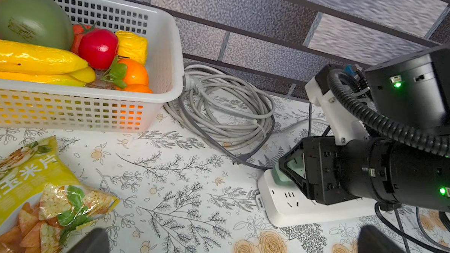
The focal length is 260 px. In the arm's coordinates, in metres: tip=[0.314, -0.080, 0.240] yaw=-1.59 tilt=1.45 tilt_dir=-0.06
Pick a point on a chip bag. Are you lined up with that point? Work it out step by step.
Chip bag: at (12, 214)
Spot straight below the gripper: below the image
Gap right in the image ≈ -0.157 m
Gap up in the image ≈ 0.086 m
Image right, in the arm's axes = (cos(yaw), sin(yaw)) = (cos(-1.59), sin(-1.59)) = (-0.019, -1.000)
Image up, in the arm's axes = (-sin(yaw), cos(yaw)) = (1.000, -0.019)
Move = gap right * image right + gap up * image up = -0.157 * (-0.019, -1.000) + 0.086 * (1.000, -0.019) = (0.089, 0.155) m
Target = tip + move = (0.314, -0.080) + (0.089, 0.155) = (0.403, 0.075) m
Length of the move = sqrt(0.089^2 + 0.155^2) = 0.179 m
Lined up (within 0.02 m)? 0.179 >= 0.02, so no
